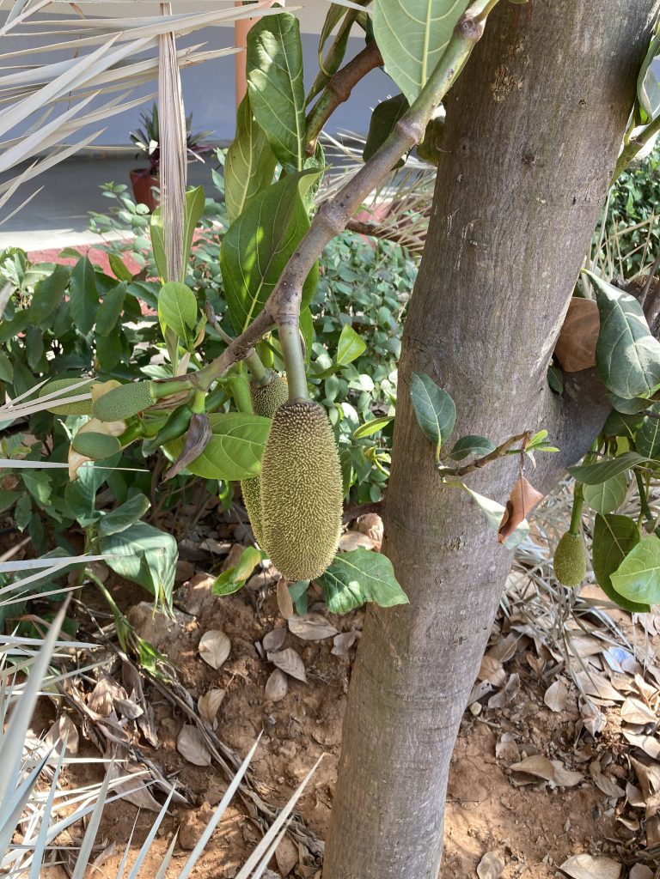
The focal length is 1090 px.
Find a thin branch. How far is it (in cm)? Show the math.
Location: (339, 90)
Edges: (305, 150), (375, 41)
Apparent size = √((375 - 305)² + (150 - 41)²) = 130 px
Physical size ≈ 9.9 cm
Distance from the camera = focal length · physical size / apparent size = 1090 · 9.9 / 130 = 83.0 cm
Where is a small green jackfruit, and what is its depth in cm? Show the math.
Location: (301, 491)
Edges: (301, 400), (301, 579)
Apparent size = 579 - 400 = 179 px
Physical size ≈ 12.1 cm
Distance from the camera = focal length · physical size / apparent size = 1090 · 12.1 / 179 = 73.7 cm
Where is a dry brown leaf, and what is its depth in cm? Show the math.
Location: (578, 336)
Edges: (571, 372), (586, 299)
Apparent size = √((586 - 571)² + (372 - 299)²) = 75 px
Physical size ≈ 6.8 cm
Distance from the camera = focal length · physical size / apparent size = 1090 · 6.8 / 75 = 98.8 cm
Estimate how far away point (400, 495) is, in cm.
97.5
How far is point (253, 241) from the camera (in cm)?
77.1
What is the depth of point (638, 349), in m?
0.935
